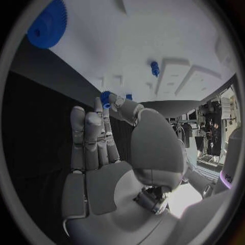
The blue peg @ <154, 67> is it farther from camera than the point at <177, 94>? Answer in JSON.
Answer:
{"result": false}
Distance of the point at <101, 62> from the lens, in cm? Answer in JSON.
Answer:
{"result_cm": 10.0}
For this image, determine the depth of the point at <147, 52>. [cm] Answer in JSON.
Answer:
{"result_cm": 7.9}
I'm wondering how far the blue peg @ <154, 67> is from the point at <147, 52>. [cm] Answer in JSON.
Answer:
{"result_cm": 2.4}
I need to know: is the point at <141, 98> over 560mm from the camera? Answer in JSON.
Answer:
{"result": false}
